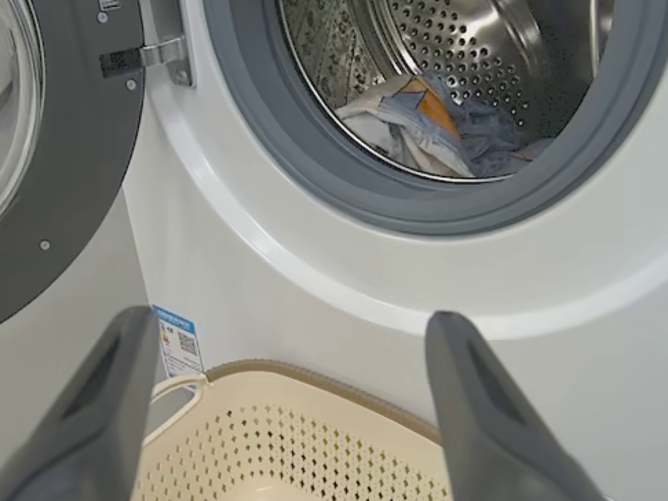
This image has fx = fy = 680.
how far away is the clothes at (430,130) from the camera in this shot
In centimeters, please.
57.3 centimeters from the camera.
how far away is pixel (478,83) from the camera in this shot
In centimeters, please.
71.2 centimeters from the camera.
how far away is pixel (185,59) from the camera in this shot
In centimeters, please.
51.3 centimeters from the camera.
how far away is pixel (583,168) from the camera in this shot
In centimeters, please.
39.5 centimeters from the camera.
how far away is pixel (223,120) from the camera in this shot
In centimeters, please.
52.4 centimeters from the camera.
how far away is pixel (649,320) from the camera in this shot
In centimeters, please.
40.0 centimeters from the camera.
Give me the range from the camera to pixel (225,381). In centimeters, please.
Its depth is about 58.4 centimeters.
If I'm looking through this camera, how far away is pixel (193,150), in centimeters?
54.9 centimeters from the camera.
